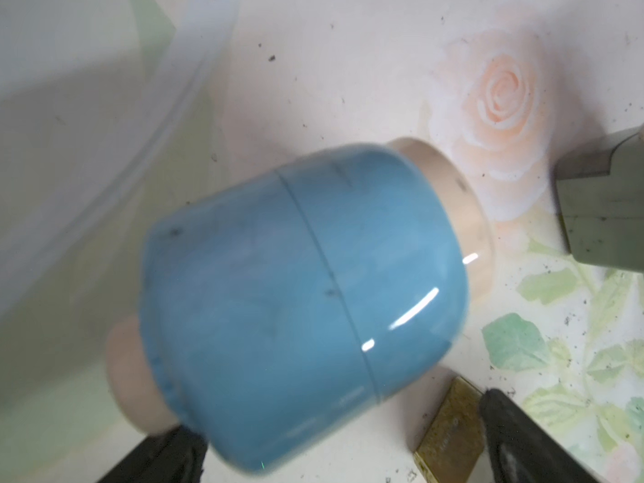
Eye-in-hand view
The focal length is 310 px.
How far am I from the blue pencil sharpener at pixel column 301, row 303, measured at the fingertips? Answer in a sentence. It measures 6cm.
